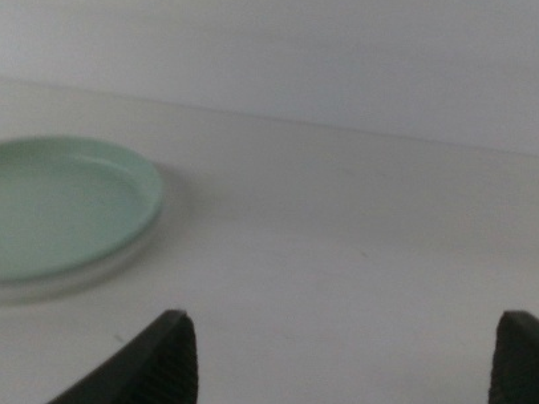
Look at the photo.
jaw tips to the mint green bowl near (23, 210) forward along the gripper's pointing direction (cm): 31
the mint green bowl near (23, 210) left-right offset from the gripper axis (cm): 23 left
